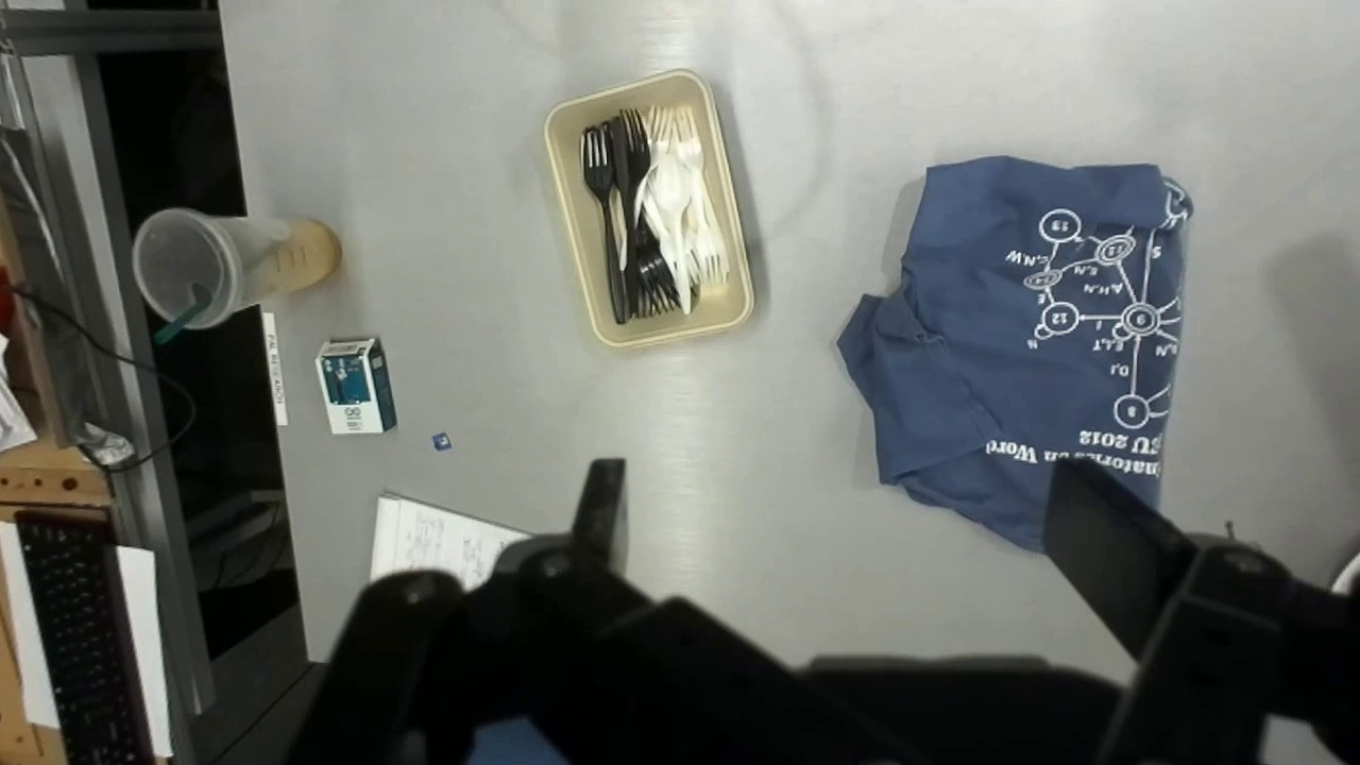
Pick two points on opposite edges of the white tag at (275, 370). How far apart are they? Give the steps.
Physical size ≈ 12.9 cm
Edges: (268, 313), (282, 426)
Size in the image = √((282 − 268)² + (426 − 313)²) = 114 px
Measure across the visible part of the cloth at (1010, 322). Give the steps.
Physical size ≈ 32.9 cm
Edges: (991, 529), (1025, 162)
Size in the image = √((1025 − 991)² + (529 − 162)²) = 369 px
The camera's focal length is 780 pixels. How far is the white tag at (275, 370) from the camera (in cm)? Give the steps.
Depth = focal length × physical size ÷ size in the image = 780 × 12.9 ÷ 114 = 88.3 cm
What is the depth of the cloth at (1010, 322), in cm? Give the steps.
Depth = focal length × physical size ÷ size in the image = 780 × 32.9 ÷ 369 = 69.5 cm
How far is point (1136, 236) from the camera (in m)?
0.587
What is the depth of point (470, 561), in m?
0.869
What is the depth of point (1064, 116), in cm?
63.4
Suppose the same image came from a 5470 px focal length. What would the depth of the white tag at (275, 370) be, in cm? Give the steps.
Depth = focal length × physical size ÷ size in the image = 5470 × 12.9 ÷ 114 = 619.0 cm
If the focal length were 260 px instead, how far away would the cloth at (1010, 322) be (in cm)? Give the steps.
Depth = focal length × physical size ÷ size in the image = 260 × 32.9 ÷ 369 = 23.2 cm
